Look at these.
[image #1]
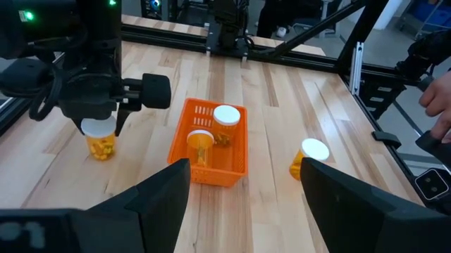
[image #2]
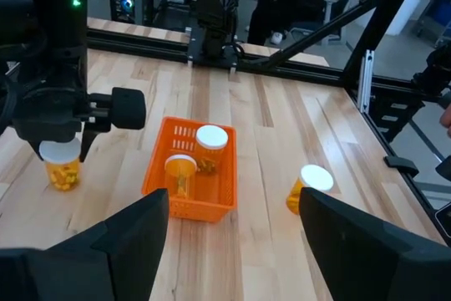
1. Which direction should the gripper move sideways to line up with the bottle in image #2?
left
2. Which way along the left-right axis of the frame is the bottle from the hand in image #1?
left
